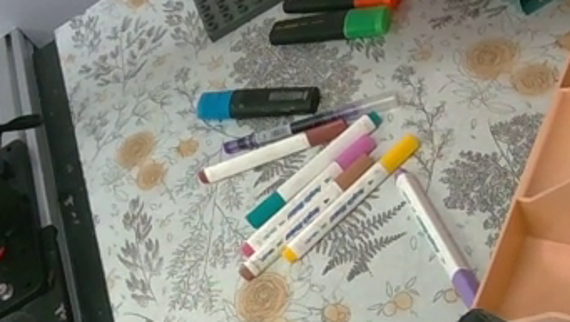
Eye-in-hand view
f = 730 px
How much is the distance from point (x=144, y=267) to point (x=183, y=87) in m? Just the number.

0.187

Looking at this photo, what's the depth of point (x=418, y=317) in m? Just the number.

0.436

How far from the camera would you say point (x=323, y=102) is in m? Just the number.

0.578

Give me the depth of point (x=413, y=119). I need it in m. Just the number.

0.531

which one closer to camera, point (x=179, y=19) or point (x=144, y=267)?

point (x=144, y=267)

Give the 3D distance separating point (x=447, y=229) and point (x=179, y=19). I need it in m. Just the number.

0.382

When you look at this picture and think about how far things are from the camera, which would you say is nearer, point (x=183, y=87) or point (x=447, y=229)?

point (x=447, y=229)

